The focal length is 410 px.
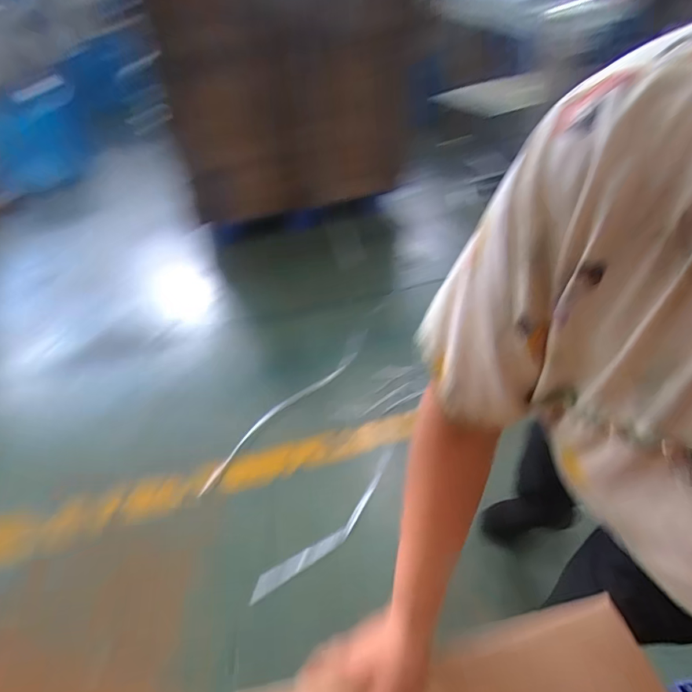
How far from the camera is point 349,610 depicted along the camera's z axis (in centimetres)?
110.8

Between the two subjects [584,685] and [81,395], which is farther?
[81,395]

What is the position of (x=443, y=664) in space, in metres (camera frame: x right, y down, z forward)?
(0.085, 0.277, 0.361)

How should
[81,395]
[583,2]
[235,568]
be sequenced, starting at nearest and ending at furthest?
[235,568], [81,395], [583,2]

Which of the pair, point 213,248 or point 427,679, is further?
point 213,248

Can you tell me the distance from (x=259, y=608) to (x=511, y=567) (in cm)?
65.2

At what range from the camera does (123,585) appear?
1029 mm

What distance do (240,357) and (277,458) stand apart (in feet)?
2.079

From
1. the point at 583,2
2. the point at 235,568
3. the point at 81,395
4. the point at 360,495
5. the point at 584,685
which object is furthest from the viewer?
the point at 583,2

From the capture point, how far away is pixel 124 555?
1.054 metres

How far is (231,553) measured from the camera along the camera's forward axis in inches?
44.77

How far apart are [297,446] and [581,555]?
928 millimetres

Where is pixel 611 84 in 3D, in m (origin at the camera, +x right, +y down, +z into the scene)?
(0.105, -0.103, 0.163)

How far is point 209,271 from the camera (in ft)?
7.505

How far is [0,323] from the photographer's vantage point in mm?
1860

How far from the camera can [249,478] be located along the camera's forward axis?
1335mm

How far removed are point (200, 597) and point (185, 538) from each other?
0.150 metres

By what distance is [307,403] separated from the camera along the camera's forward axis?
1.518m

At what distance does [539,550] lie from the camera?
1.059 meters

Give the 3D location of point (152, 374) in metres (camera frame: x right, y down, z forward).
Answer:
(-0.831, 0.124, 1.783)

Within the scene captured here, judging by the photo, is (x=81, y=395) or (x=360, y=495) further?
(x=81, y=395)

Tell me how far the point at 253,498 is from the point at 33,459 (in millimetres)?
1185

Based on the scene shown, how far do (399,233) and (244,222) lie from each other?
3.063ft
